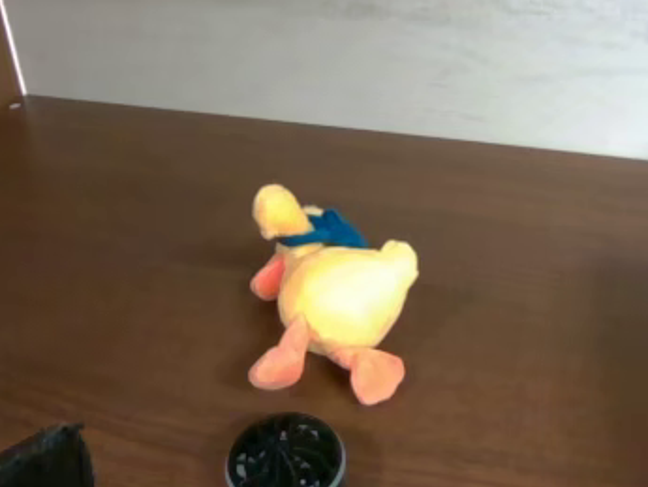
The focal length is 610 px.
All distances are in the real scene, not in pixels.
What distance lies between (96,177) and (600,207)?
16.97 inches

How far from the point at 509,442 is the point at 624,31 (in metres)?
0.395

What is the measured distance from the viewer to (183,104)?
2.221 feet

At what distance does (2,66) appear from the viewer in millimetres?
697

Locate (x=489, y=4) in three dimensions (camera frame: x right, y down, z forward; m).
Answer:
(0.148, -0.214, 0.532)

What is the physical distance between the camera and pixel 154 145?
60.3cm

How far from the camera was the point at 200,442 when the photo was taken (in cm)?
30.6

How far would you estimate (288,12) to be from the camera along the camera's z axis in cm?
59.0

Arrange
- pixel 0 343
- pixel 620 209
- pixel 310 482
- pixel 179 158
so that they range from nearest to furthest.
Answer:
pixel 310 482, pixel 0 343, pixel 620 209, pixel 179 158

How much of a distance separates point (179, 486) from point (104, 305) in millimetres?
154

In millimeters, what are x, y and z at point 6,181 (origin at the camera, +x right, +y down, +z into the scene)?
(-270, -53, 548)

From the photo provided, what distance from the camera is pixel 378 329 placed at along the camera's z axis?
332 millimetres

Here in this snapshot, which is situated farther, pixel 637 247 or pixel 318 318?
pixel 637 247

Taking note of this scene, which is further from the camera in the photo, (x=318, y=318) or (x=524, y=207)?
(x=524, y=207)

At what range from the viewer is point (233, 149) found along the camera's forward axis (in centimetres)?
59.2

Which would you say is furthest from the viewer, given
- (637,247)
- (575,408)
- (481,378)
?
(637,247)

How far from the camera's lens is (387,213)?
488mm

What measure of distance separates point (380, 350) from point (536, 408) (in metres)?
0.088

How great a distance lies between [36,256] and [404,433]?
0.295 m

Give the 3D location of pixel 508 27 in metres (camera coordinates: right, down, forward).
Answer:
(0.167, -0.196, 0.537)

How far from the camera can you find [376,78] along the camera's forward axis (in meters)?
0.598

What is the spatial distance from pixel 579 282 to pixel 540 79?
0.235 meters

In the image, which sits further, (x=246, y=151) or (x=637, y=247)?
(x=246, y=151)
